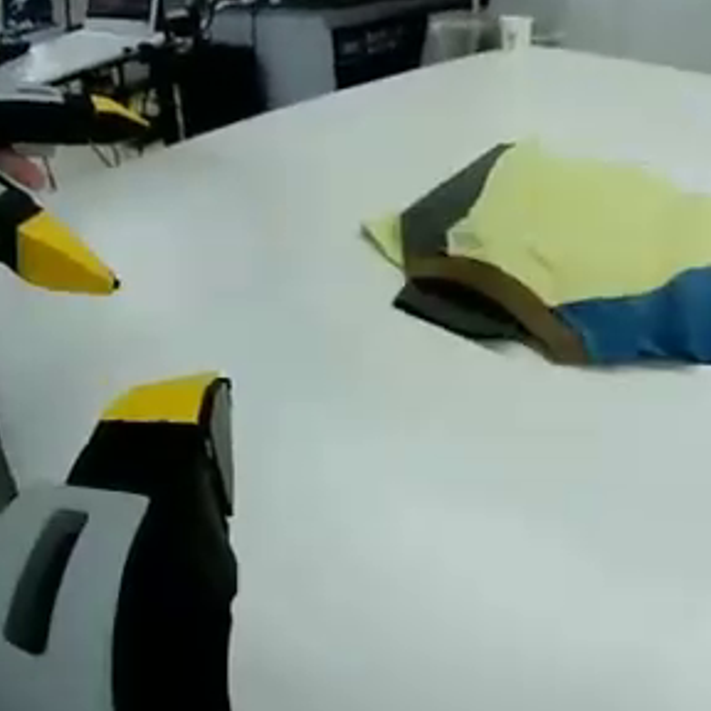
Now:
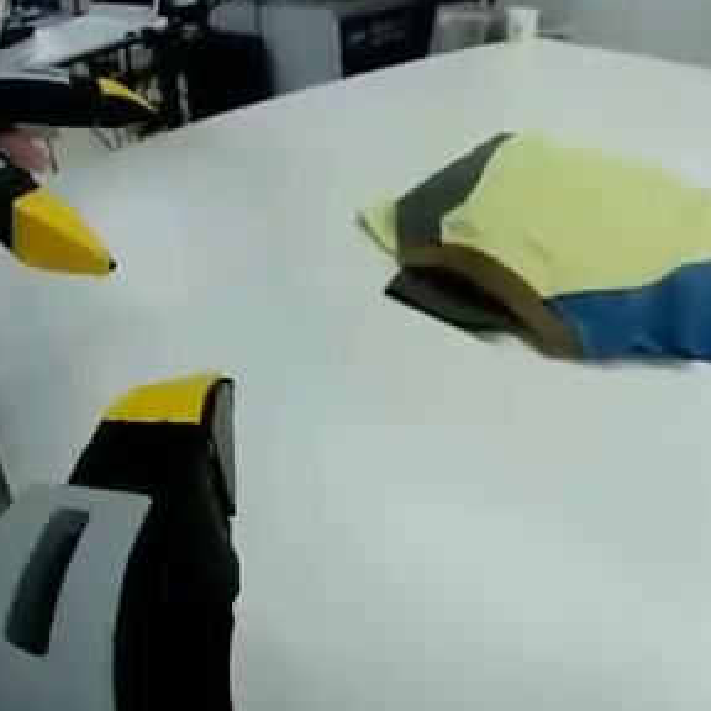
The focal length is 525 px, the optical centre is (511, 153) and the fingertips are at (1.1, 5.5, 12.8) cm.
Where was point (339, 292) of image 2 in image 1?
[344, 305]
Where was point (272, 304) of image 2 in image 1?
[279, 318]
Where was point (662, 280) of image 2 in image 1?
[665, 286]
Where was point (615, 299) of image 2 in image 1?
[620, 306]
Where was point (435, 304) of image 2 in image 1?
[442, 315]
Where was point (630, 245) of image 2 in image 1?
[631, 252]
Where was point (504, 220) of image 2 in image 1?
[508, 231]
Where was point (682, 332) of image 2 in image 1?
[686, 336]
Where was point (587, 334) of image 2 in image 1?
[594, 341]
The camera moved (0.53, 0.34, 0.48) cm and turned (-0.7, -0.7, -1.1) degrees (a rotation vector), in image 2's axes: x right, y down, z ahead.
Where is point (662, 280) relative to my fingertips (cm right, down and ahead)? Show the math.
In image 1: (665, 286)
Lens distortion: small
With the camera's turn undone = (665, 286) rotated by (0.7, 0.7, 1.1) degrees = (669, 283)
Disparity in x = 669 − 662 = 7 px, too small to triangulate
Estimated depth ≈ 32.9 cm
Right of the camera ≈ 10.0 cm
Down from the camera ≈ 8.4 cm
Offset = (right, down, depth) − fingertips = (10.0, 8.4, 32.9) − (1.1, 5.5, 12.8) = (8.9, 2.9, 20.1) cm
If I closed now, would that point be between the fingertips? no
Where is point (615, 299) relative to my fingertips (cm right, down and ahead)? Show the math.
In image 1: (620, 306)
Lens distortion: small
With the camera's turn undone = (620, 306) rotated by (0.7, 0.7, 1.1) degrees = (623, 302)
Disparity in x = 623 − 615 = 8 px, too small to triangulate
Estimated depth ≈ 31.4 cm
Right of the camera ≈ 6.5 cm
Down from the camera ≈ 9.2 cm
Offset = (right, down, depth) − fingertips = (6.5, 9.2, 31.4) − (1.1, 5.5, 12.8) = (5.4, 3.7, 18.6) cm
If I closed now, would that point be between the fingertips? no
